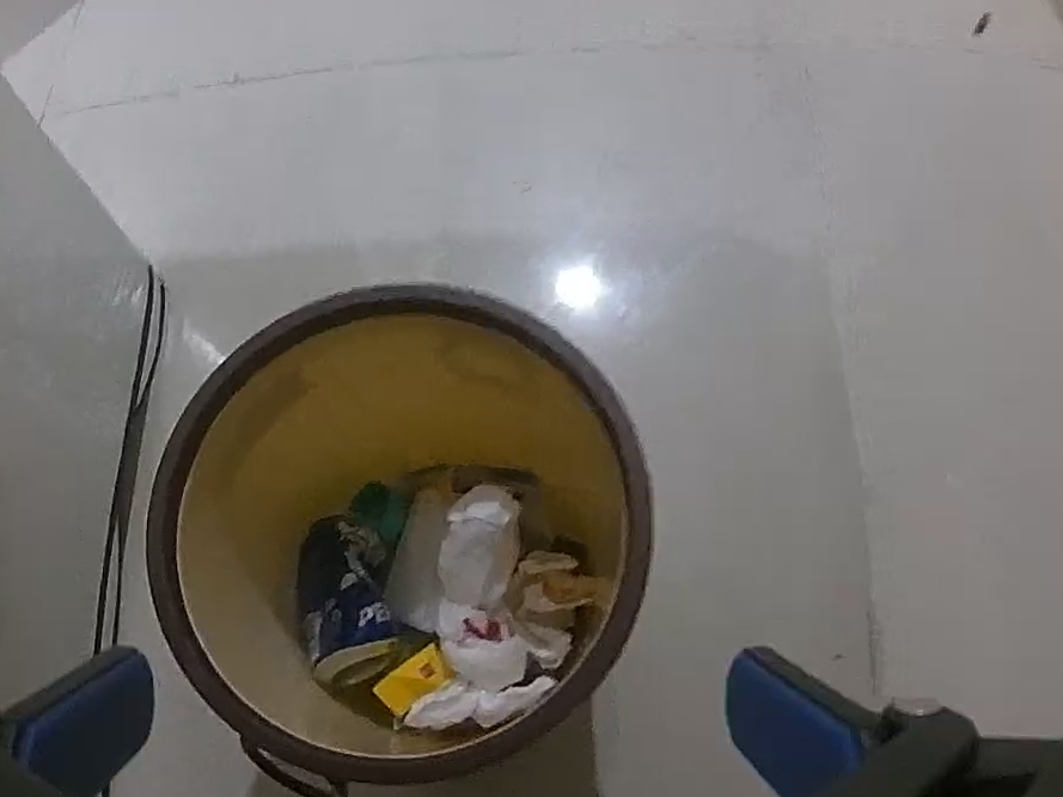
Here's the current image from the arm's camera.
Q: Which of the trash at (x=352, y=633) or the brown-rimmed bin at (x=352, y=391) would throw a shadow covering more area if both stood equally far from a single light?
A: the brown-rimmed bin
Q: Compared with the left side of the image, does the right side show more or less of the brown-rimmed bin at (x=352, y=391)?
A: less
Q: Suppose the brown-rimmed bin at (x=352, y=391) gets the label 'larger item' and the trash gets 'smaller item'. Is that labeling mistaken?
A: no
